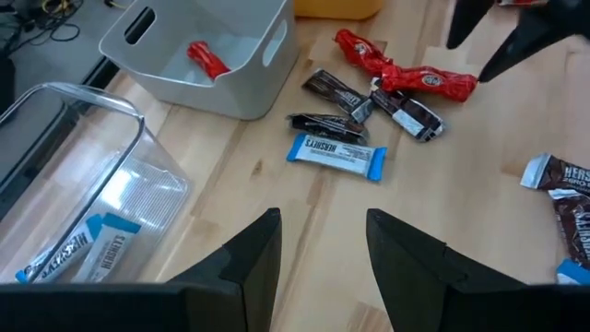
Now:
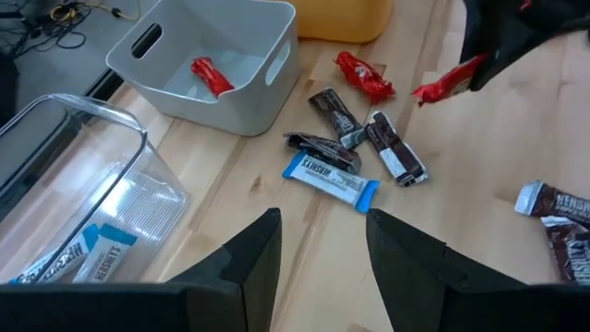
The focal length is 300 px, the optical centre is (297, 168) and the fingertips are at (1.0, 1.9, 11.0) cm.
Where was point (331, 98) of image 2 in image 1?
[326, 79]
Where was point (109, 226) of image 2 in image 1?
[112, 215]
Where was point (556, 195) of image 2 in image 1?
[564, 168]
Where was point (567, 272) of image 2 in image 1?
[575, 244]
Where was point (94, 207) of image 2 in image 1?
[93, 196]
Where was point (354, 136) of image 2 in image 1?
[364, 108]
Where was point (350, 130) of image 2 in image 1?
[358, 103]
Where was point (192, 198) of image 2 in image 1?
[193, 185]
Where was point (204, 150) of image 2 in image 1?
[203, 136]
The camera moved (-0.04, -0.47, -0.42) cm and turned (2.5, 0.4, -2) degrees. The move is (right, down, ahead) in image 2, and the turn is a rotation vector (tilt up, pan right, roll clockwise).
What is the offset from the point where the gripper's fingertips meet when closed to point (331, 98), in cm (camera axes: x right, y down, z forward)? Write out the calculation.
Same point in image 1: (326, 79)
Lens distortion: small
Without the rotation = (326, 79) rotated by (-2.5, -0.4, 2) degrees = (326, 94)
Shift in x = 326 − 331 = -5 px, too small to triangulate
Estimated depth ≈ 34.2 cm
Right of the camera = (x − centre x) × depth / focal length = (331 − 297) × 34.2 / 300 = 3.9 cm
Down from the camera = (y − centre y) × depth / focal length = (98 − 168) × 34.2 / 300 = -8.0 cm
From the fingertips = (right, down, depth) − fingertips = (3.9, -8.0, 34.2) − (1.0, 1.9, 11.0) = (2.9, -9.9, 23.2) cm
Would the fingertips close on that exact spot? no
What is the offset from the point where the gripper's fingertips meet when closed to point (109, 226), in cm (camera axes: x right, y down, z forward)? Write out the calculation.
Same point in image 1: (112, 215)
Lens distortion: small
Without the rotation = (112, 215) rotated by (-2.5, -0.4, 2) degrees = (106, 222)
Shift in y = 222 − 226 = -4 px, too small to triangulate
Estimated depth ≈ 28.9 cm
Right of the camera ≈ -18.4 cm
Down from the camera ≈ 5.6 cm
From the fingertips = (right, down, depth) − fingertips = (-18.4, 5.6, 28.9) − (1.0, 1.9, 11.0) = (-19.4, 3.7, 17.9) cm
Would the fingertips close on that exact spot? no
